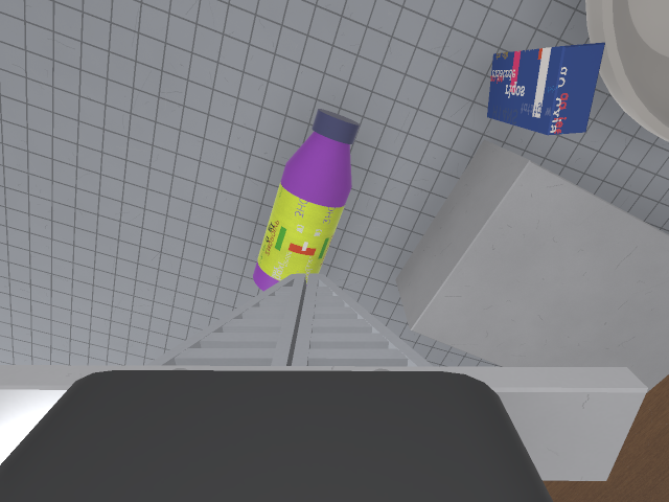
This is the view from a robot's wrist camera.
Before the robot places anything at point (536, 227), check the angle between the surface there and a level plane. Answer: 0°
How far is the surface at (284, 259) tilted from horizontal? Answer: 12°
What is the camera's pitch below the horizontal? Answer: 64°
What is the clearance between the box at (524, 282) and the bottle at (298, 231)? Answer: 7 cm
